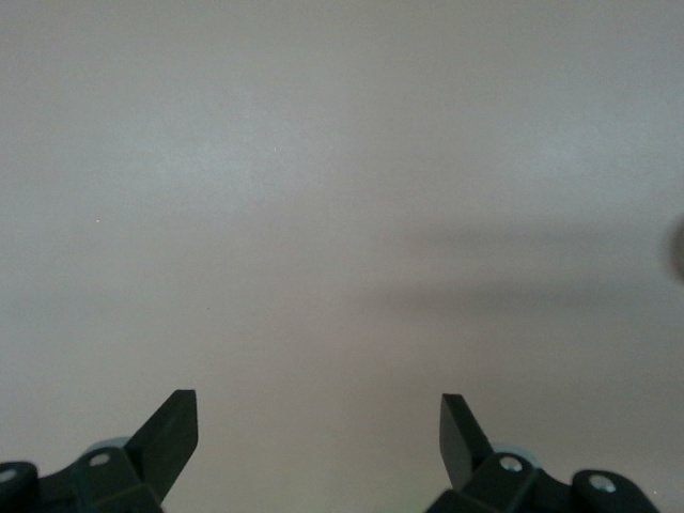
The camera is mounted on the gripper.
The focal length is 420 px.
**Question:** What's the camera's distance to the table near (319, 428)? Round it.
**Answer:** 65 centimetres

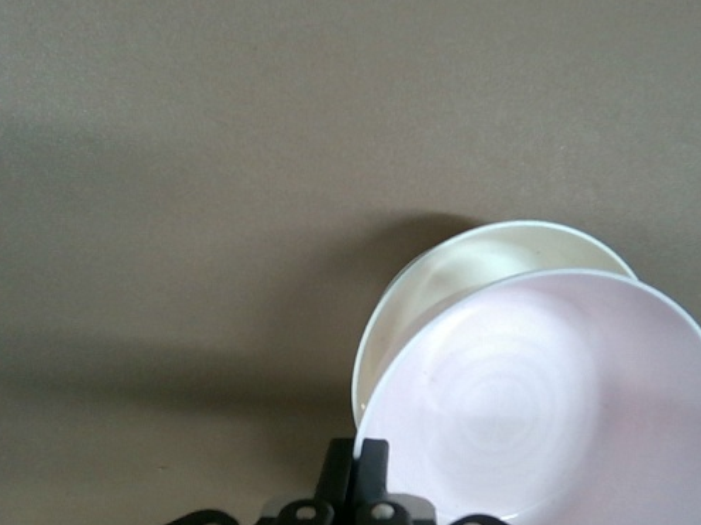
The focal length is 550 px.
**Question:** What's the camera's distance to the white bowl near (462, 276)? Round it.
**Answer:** 22 centimetres

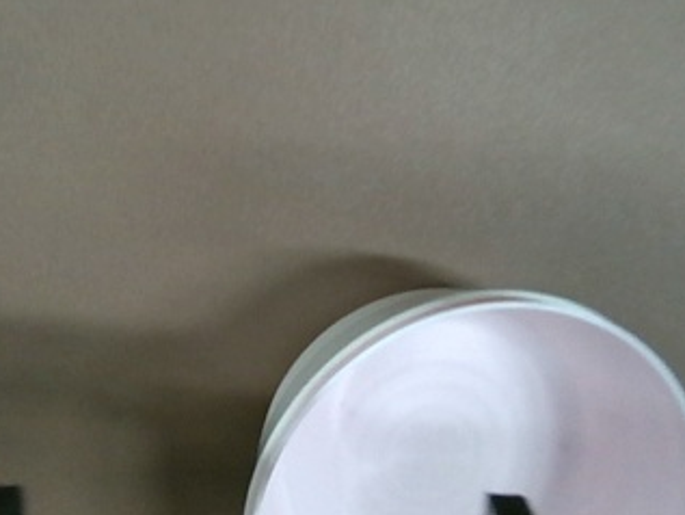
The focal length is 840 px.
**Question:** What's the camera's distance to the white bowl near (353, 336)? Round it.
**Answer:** 22 centimetres

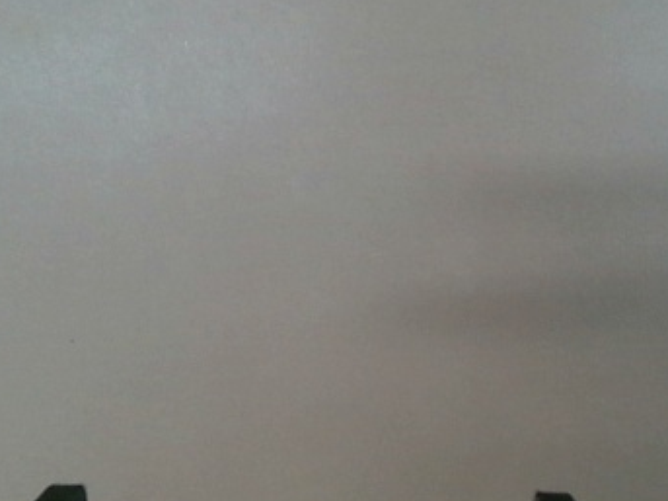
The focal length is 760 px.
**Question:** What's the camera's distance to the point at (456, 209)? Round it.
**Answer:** 60 centimetres

